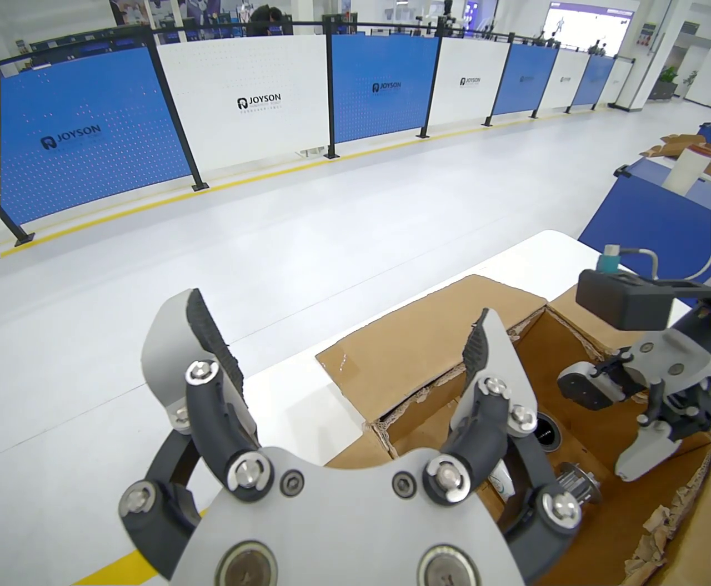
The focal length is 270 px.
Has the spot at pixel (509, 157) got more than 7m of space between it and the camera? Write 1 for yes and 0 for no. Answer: 0
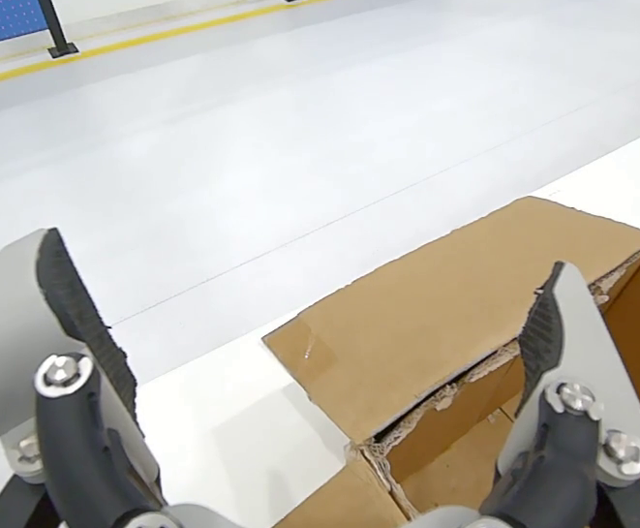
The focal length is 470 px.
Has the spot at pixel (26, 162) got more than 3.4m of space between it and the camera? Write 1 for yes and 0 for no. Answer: 0
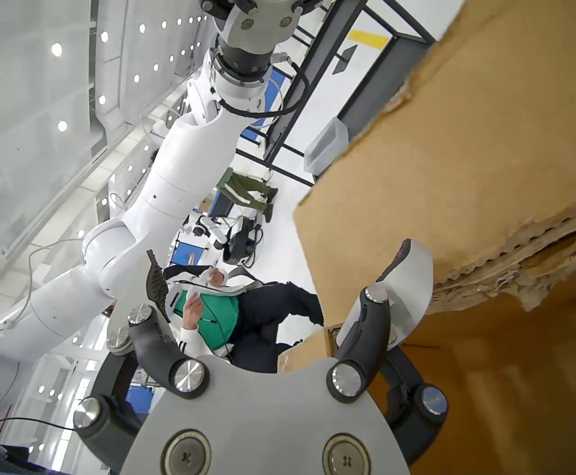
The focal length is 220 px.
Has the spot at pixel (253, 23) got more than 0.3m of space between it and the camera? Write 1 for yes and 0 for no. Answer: 0
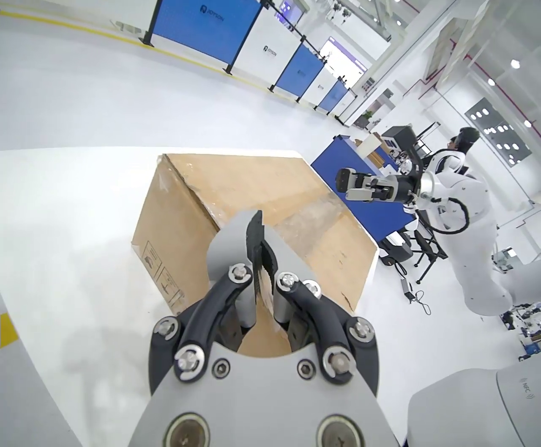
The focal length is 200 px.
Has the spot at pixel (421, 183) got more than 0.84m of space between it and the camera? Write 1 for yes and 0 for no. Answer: 0
